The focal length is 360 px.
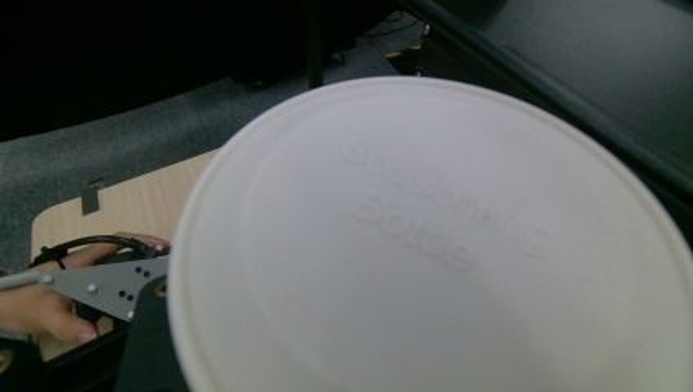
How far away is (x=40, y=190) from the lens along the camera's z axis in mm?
1258

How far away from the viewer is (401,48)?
1823 mm

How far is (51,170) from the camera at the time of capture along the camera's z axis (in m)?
1.315

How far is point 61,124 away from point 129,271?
1.278 metres

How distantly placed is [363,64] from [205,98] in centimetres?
75.4

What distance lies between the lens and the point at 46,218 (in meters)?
0.454

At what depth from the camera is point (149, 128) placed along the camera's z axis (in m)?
1.460

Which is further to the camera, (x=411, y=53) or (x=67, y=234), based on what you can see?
(x=411, y=53)

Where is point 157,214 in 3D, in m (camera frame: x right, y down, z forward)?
(-0.244, 0.025, 0.459)

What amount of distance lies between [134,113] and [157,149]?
0.259m

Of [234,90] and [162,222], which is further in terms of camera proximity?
[234,90]

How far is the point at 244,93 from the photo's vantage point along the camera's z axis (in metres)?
1.607

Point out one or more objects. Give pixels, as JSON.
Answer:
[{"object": "cap", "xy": [425, 237]}]

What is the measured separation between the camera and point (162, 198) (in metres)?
0.475

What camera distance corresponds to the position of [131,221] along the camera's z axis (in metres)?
0.451

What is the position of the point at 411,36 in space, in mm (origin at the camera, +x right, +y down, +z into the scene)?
(347, -848, 1888)

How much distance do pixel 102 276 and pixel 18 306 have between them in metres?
0.090

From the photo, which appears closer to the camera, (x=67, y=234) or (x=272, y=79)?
(x=67, y=234)
